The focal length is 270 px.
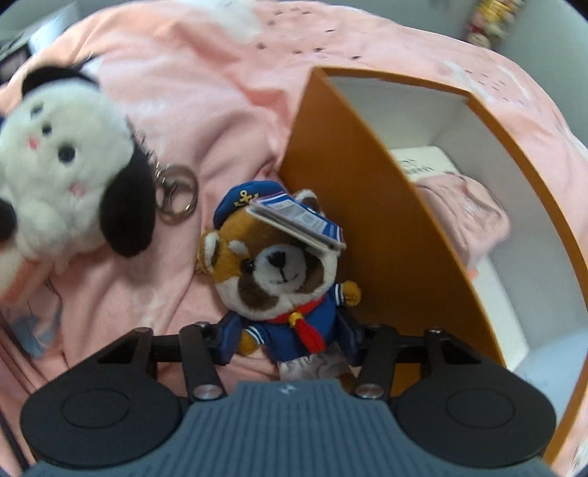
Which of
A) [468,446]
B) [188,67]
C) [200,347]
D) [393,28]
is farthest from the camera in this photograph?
[393,28]

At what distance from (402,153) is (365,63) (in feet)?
0.71

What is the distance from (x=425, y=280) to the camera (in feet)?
0.38

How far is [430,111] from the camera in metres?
0.22

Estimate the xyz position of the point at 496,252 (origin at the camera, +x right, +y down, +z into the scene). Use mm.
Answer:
(229, 6, 242)

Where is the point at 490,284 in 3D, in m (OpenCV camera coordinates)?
(0.218, 0.041, 0.239)

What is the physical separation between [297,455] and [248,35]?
1.322ft

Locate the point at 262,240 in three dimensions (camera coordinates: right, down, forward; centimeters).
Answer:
(-1.1, -0.3, 10.8)

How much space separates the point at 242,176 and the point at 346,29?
0.44m

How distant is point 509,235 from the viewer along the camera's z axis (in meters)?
0.22

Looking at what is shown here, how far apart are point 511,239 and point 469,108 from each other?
145 millimetres

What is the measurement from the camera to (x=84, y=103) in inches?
3.21

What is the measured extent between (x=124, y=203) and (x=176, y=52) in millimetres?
184

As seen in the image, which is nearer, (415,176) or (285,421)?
(285,421)

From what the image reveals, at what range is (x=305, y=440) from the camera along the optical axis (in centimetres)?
4.2

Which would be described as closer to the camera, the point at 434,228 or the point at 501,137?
the point at 434,228

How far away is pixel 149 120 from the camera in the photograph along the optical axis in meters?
0.13

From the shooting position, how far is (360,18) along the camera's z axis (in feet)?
1.34

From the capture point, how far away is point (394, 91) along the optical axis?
18.2 cm

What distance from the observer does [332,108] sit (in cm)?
13.7

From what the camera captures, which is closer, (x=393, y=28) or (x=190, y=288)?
(x=190, y=288)

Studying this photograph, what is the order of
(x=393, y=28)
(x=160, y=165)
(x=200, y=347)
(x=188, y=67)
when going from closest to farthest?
(x=200, y=347)
(x=160, y=165)
(x=188, y=67)
(x=393, y=28)

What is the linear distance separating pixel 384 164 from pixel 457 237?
0.11 meters
